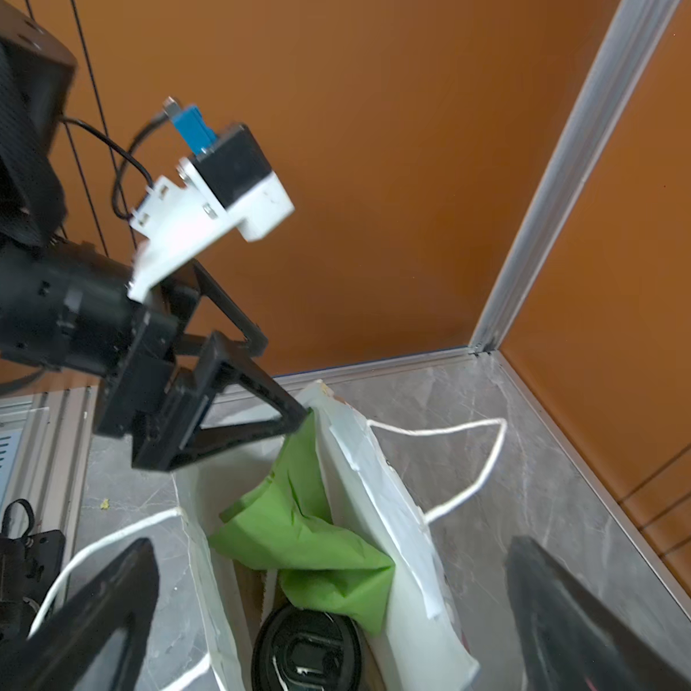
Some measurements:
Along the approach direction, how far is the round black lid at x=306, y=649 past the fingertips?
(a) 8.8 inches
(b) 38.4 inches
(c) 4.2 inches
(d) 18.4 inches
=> c
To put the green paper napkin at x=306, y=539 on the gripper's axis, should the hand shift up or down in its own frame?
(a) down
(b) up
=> a
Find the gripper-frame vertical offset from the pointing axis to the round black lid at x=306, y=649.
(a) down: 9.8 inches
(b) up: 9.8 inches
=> a
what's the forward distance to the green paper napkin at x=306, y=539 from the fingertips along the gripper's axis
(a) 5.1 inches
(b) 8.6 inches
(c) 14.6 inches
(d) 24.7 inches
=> a
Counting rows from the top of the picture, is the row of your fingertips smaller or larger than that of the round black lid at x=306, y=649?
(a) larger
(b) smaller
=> b
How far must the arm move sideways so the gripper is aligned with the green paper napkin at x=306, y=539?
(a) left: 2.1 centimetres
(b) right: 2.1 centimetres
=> a
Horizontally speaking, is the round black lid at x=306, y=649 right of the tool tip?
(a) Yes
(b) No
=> b
